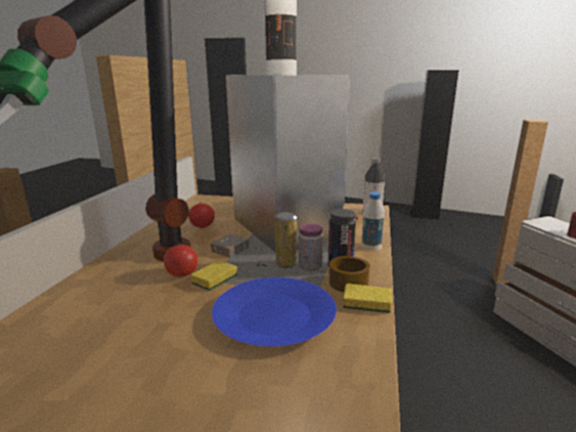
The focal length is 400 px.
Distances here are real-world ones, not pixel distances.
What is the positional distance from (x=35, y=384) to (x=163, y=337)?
0.678ft

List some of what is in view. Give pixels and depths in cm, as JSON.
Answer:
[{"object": "sponge", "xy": [367, 298], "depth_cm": 81.9}, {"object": "box", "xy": [229, 245], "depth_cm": 108.0}]

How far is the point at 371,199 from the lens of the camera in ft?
3.512

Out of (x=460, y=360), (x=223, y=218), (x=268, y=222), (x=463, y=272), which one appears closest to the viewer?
(x=268, y=222)

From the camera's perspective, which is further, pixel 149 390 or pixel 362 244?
pixel 362 244

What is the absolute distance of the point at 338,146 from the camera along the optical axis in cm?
107.7

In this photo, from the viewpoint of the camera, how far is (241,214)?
1283mm

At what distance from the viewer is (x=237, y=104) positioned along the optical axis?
1.160m

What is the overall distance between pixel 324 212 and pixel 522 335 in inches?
59.62

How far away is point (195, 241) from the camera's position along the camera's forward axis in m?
1.180

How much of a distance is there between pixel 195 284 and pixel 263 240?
0.288 m

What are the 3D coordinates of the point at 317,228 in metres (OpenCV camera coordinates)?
(0.072, 0.031, 0.970)

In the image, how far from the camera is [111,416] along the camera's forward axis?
569mm

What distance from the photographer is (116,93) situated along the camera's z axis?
195.0cm

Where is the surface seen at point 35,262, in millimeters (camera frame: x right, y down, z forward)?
(-556, 103, 879)

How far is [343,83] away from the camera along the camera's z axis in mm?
1028

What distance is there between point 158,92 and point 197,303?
0.496 metres

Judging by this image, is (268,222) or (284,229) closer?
(284,229)
